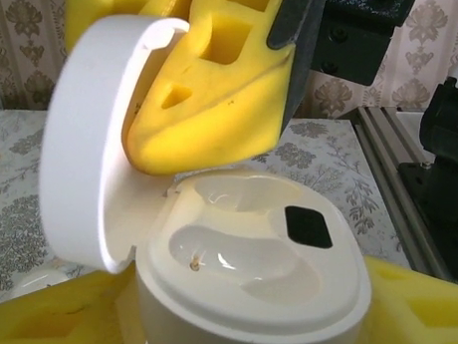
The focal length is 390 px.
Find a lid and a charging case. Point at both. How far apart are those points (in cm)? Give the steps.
Lid: pixel (101, 204), depth ≈ 6.4 cm
Charging case: pixel (253, 283), depth ≈ 6.5 cm
Offset in the image plane ≈ 2.9 cm
Depth offset = 6.5 - 6.4 = 0.1 cm
Total distance = √(offset in the image plane² + depth offset²) = √(2.9² + 0.1²) = 2.9 cm
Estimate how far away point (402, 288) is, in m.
0.071
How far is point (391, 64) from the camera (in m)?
0.684
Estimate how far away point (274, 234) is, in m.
0.073
